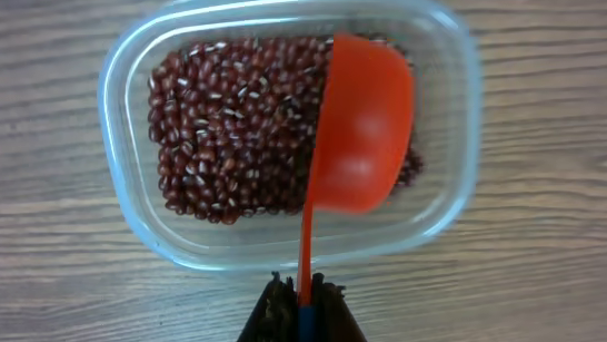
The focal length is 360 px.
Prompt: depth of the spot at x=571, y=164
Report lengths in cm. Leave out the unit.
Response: 25.0

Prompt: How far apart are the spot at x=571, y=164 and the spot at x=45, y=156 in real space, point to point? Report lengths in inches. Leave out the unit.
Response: 13.6

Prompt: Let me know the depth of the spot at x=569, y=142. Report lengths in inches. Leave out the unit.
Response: 9.7

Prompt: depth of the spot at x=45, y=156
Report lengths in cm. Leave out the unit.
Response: 21.5

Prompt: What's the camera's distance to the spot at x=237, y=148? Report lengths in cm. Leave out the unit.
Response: 18.2

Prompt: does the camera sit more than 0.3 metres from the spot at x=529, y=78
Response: Nope

